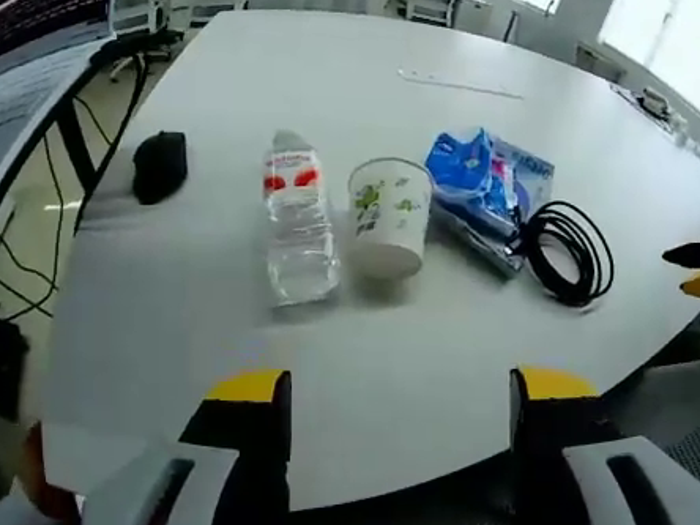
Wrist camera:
To pick up the paper cup, how wide is it across? A rough figure will do. Write numbers in words.
Answer:
six centimetres
Guess how far the black mouse at column 161, row 155 is from the lens. A rough figure will do. Write numbers in words.
Answer:
twenty-six centimetres
Give the depth of the paper cup relative to the camera. A rough figure will do. Write numbers in words.
Answer:
twenty-five centimetres
From the image, estimate how long the paper cup really is. A rough figure will do. Write numbers in words.
Answer:
nine centimetres
